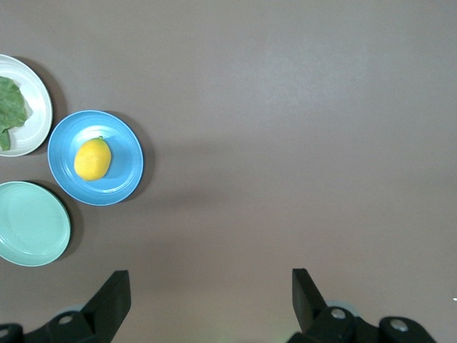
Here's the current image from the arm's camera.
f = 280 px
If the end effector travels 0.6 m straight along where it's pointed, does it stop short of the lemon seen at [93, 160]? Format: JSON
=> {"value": false}
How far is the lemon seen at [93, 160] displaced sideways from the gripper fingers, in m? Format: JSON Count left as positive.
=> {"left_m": 0.247}
